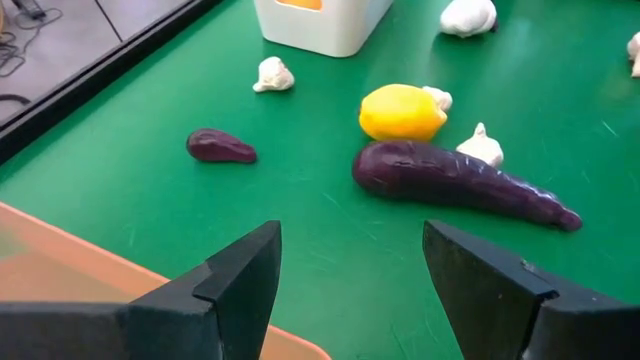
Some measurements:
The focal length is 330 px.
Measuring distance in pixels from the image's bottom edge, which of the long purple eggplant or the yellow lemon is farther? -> The yellow lemon.
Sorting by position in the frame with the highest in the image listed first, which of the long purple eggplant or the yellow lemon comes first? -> The yellow lemon.
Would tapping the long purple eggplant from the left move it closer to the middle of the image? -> No.
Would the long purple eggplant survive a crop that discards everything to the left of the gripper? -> Yes.
